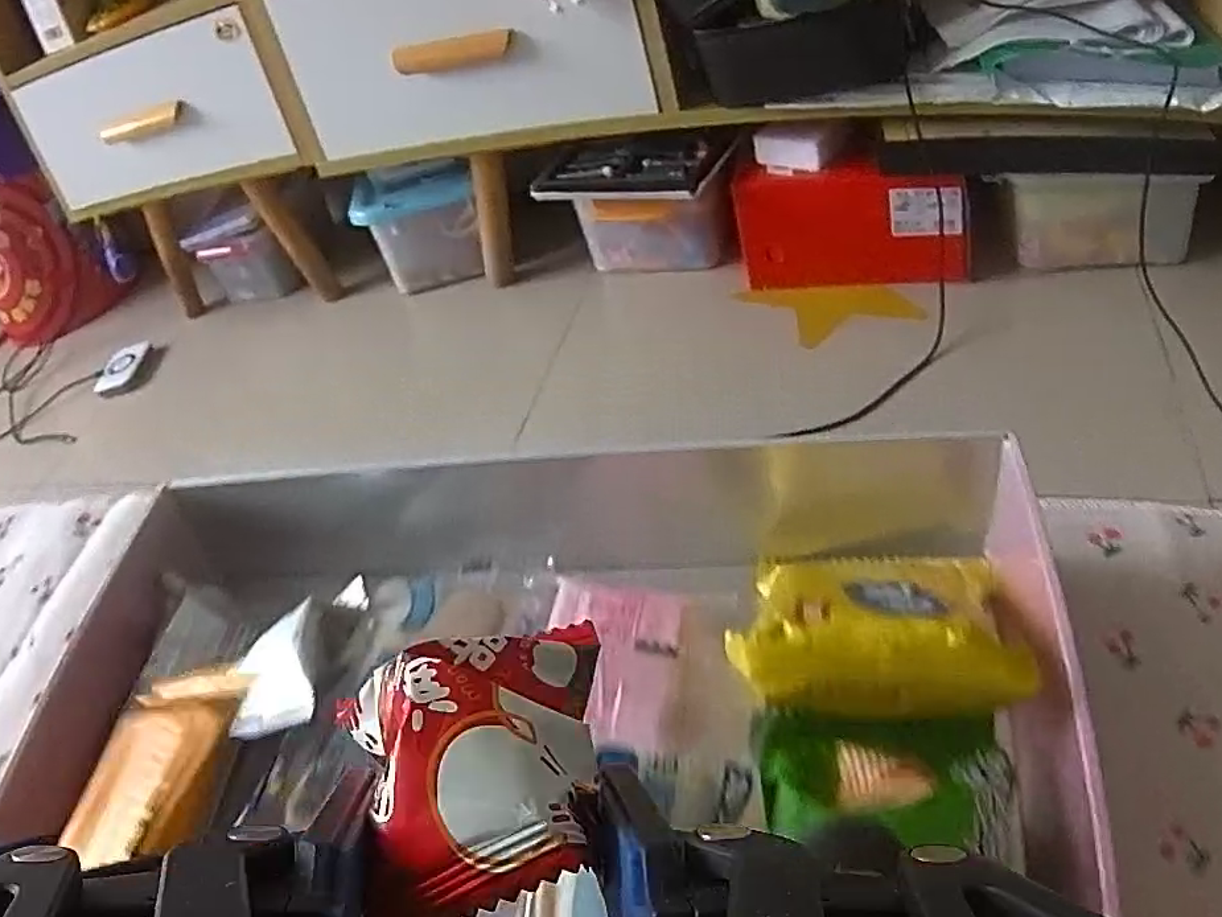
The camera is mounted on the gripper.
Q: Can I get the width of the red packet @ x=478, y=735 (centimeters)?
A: ~2.8 centimeters.
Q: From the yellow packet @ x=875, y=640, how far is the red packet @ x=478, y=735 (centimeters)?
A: ~10.0 centimeters.
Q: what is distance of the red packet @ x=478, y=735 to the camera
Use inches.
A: ~4.8 inches.
